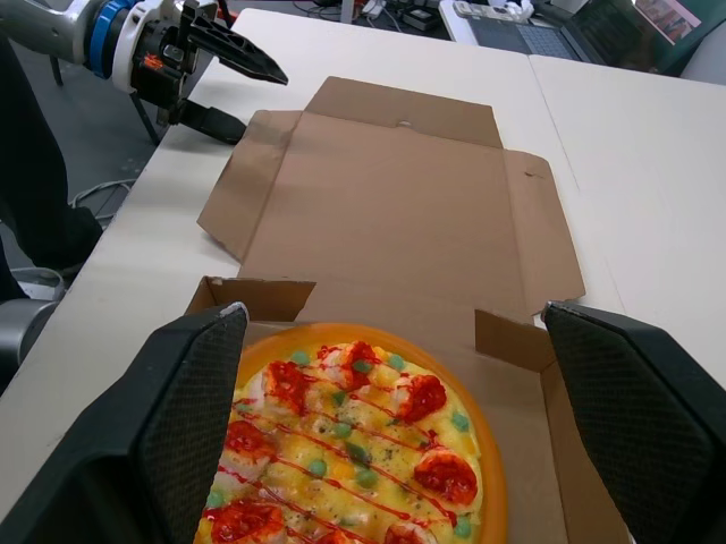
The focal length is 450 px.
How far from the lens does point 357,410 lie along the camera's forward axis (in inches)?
9.64

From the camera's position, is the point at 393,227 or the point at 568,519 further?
the point at 393,227

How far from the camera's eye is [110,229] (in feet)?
1.07

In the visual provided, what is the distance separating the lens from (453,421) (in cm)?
24.8

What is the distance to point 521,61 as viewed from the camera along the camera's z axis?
23.97 inches

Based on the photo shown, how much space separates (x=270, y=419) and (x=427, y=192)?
24.4 centimetres

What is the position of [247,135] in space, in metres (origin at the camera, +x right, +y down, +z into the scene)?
(-0.108, -0.130, 0.412)

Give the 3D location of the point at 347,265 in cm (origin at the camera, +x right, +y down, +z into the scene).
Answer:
(-1.2, -0.7, 32.9)

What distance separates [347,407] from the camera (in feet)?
0.81

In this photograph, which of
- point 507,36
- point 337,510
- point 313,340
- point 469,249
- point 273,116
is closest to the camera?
point 337,510

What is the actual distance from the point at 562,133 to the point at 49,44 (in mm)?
486

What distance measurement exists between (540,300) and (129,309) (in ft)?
0.95

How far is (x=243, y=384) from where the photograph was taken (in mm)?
247

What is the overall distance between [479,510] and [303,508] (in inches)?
3.45

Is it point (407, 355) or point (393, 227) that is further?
point (393, 227)

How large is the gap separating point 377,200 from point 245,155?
12.4 cm

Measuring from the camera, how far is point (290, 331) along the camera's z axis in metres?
0.27

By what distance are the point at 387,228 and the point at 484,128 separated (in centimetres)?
20.0

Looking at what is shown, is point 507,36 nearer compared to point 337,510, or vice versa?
point 337,510

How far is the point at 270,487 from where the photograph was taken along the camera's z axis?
214 millimetres

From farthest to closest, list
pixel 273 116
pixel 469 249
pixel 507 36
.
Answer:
pixel 507 36 > pixel 273 116 > pixel 469 249

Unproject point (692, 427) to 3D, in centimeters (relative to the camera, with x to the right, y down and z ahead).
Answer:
(4.4, 2.0, 5.9)

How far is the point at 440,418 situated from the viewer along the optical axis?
24.8 cm
